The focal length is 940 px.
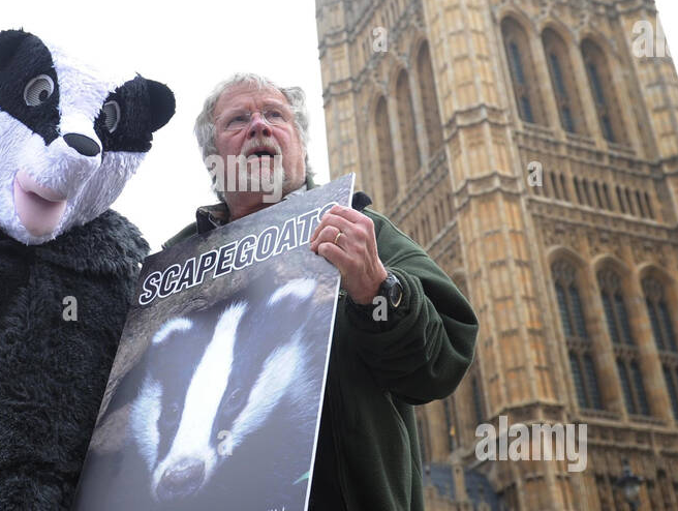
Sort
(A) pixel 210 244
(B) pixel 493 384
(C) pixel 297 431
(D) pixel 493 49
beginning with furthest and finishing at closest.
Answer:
(D) pixel 493 49
(B) pixel 493 384
(A) pixel 210 244
(C) pixel 297 431

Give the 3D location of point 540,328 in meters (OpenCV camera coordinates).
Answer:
(6.19, 2.25, 30.47)

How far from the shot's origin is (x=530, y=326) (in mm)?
30308

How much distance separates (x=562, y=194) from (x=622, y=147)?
15.2 feet

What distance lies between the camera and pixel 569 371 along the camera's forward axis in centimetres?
3156

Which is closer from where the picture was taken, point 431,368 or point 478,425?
point 431,368

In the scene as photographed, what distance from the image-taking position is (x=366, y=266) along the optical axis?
6.84 ft

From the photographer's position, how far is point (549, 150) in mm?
35712

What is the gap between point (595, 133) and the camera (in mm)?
37577

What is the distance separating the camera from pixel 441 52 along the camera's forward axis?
35433 millimetres

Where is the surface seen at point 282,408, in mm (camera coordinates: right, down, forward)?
(-123, 329, 2054)

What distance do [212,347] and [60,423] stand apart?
1.65 ft

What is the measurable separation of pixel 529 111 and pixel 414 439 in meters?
36.0

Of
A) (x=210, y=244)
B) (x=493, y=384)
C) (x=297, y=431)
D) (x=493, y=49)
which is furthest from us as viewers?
(x=493, y=49)

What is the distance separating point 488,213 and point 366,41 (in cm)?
1358

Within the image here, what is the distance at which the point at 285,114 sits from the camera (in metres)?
2.88

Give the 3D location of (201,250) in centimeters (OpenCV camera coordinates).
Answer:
(-38, -1, 255)

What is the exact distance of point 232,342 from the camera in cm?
225

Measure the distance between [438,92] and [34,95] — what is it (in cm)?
3319

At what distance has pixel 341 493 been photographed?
7.19 feet

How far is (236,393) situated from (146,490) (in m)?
0.31

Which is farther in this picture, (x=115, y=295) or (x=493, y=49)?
(x=493, y=49)

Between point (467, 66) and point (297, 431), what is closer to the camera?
point (297, 431)
